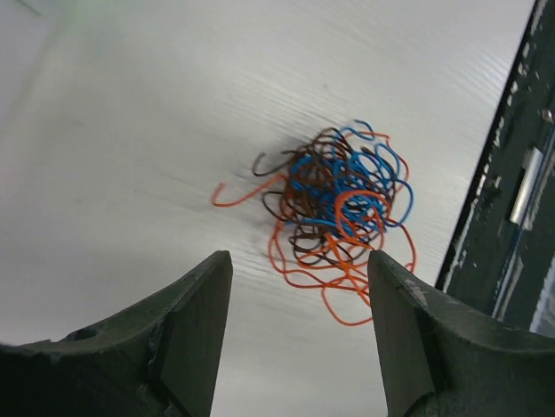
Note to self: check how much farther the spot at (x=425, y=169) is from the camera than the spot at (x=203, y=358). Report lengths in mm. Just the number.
190

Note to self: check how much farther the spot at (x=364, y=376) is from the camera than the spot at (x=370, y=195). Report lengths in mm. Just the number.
59

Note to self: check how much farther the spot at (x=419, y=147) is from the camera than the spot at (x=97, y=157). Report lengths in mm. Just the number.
66

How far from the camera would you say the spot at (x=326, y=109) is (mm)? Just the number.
266

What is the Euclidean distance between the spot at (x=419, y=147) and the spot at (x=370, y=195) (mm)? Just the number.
82

